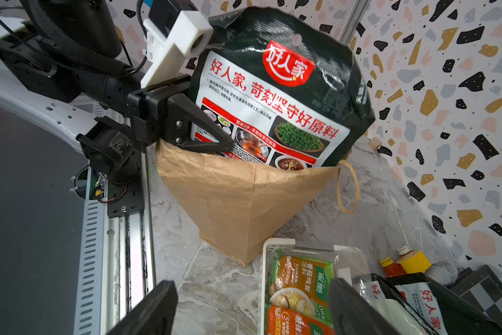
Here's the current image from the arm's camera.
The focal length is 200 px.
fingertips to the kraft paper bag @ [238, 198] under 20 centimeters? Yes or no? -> yes
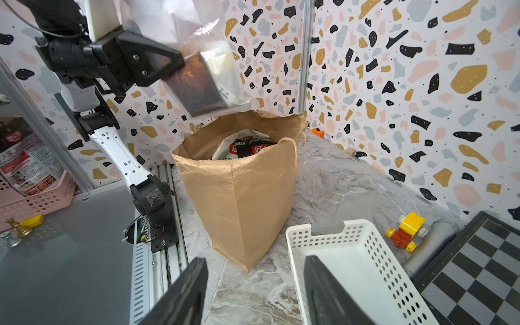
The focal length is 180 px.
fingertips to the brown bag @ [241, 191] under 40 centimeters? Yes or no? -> yes
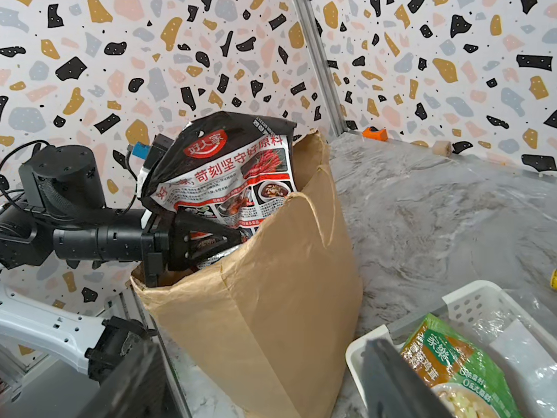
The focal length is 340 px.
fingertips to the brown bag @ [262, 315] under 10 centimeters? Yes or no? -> no
